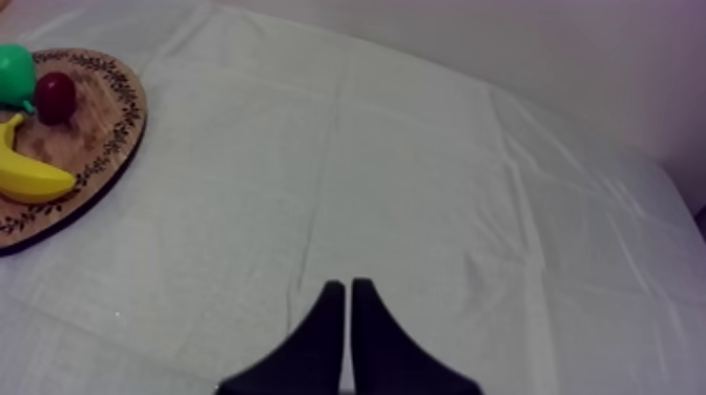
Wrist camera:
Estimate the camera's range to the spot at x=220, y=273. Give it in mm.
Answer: 282mm.
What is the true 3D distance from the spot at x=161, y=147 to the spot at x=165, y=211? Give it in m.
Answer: 0.081m.
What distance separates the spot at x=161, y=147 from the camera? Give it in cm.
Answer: 35.3cm.
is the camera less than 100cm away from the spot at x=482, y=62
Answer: Yes.
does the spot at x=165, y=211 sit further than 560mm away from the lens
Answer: No.
